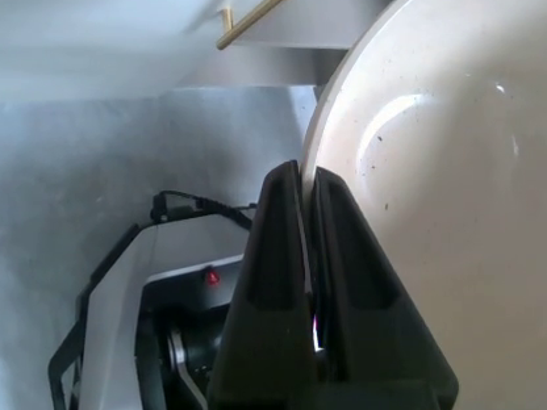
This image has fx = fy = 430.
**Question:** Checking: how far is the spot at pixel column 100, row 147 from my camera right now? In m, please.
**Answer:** 0.866 m.

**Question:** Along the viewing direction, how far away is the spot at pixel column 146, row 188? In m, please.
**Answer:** 0.918 m.

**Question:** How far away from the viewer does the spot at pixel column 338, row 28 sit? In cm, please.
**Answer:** 63.8 cm.

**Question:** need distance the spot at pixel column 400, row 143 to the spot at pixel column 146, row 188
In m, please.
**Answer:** 0.805 m.

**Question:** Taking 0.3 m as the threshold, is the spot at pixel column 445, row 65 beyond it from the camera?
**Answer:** Nope.

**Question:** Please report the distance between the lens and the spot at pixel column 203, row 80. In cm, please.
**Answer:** 81.9 cm.

